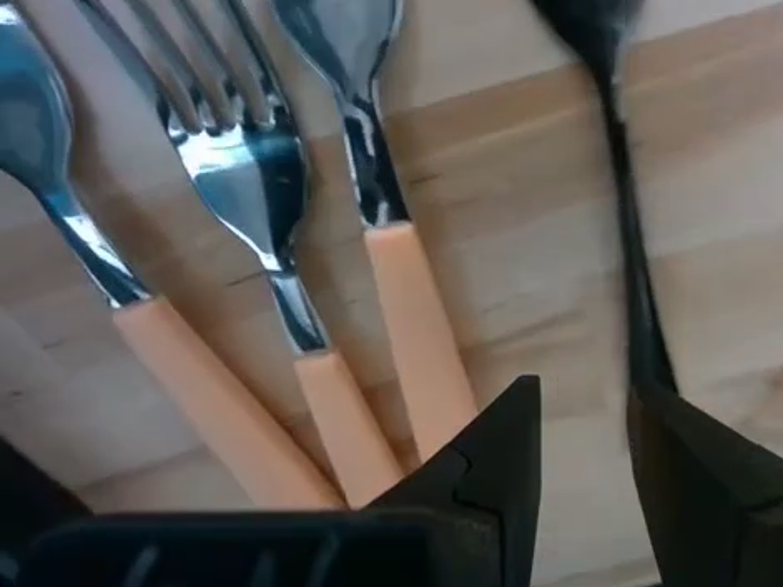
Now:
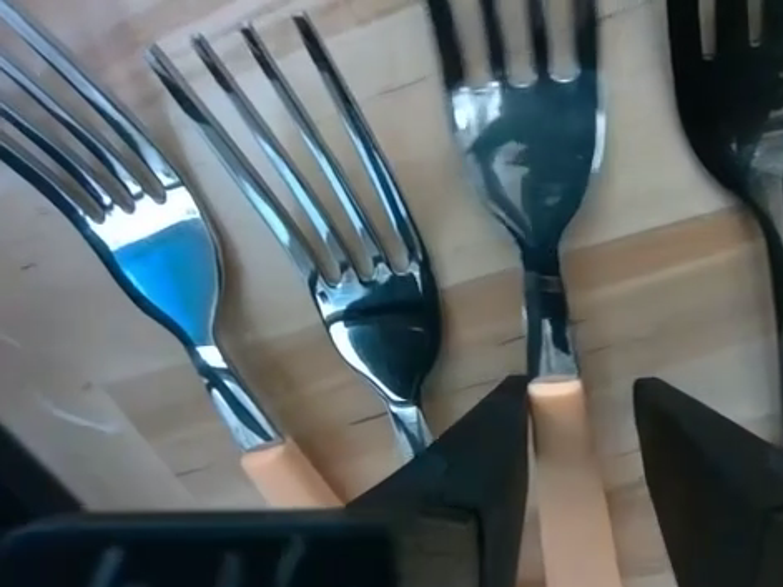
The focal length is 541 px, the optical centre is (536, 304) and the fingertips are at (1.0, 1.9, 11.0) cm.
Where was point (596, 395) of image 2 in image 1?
[451, 248]
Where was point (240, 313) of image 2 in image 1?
[100, 167]
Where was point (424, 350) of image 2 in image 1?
[293, 205]
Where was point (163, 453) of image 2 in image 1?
[28, 323]
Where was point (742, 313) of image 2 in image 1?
[584, 172]
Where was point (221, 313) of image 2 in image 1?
[80, 166]
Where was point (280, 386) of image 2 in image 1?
[151, 246]
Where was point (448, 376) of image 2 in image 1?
[319, 232]
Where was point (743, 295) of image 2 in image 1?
[585, 154]
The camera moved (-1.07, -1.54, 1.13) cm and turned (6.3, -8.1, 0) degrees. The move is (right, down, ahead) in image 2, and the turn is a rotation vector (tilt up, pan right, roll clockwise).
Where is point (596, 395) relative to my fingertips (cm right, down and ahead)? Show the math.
Same point in image 1: (451, 248)
Lens distortion: small
With the camera's turn undone = (451, 248) rotated by (-6.3, 8.1, 0) degrees = (528, 308)
Shift in y = 308 - 395 = -87 px
Pixels from centre = 308 - 304 = 4 px
Depth = (focal length * move down - pixels from centre * move ahead) / shift = (541 * (-1.54) - 4 * 1.13) / (-87) = (-833.14 - 4.52) / (-87) = -837.66 / (-87) = 9.6 cm
Right of the camera = (x - centre x) * depth / focal length = (596 - 536) * 9.6 / 541 = 1.1 cm
Down from the camera = (y - centre y) * depth / focal length = (395 - 304) * 9.6 / 541 = 1.6 cm
Offset = (right, down, depth) - fingertips = (1.1, 1.6, 9.6) - (1.0, 1.9, 11.0) = (0.1, -0.3, -1.4) cm
Would the fingertips close on that exact spot? yes
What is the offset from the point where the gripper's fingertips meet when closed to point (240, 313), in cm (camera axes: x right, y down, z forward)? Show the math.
Same point in image 1: (100, 167)
Lens distortion: small
With the camera's turn undone = (100, 167) rotated by (-6.3, 8.1, 0) degrees = (221, 239)
Shift in y = 239 - 313 = -74 px
Pixels from centre = 239 - 304 = -65 px
Depth = (focal length * move down - pixels from centre * move ahead) / shift = (541 * (-1.54) - (-65) * 1.13) / (-74) = (-833.14 - (-73.45)) / (-74) = -759.69 / (-74) = 10.3 cm
Right of the camera = (x - centre x) * depth / focal length = (240 - 536) * 10.3 / 541 = -5.6 cm
Down from the camera = (y - centre y) * depth / focal length = (313 - 304) * 10.3 / 541 = 0.2 cm
Offset = (right, down, depth) - fingertips = (-5.6, 0.2, 10.3) - (1.0, 1.9, 11.0) = (-6.6, -1.7, -0.7) cm
Would the fingertips close on that exact spot? no
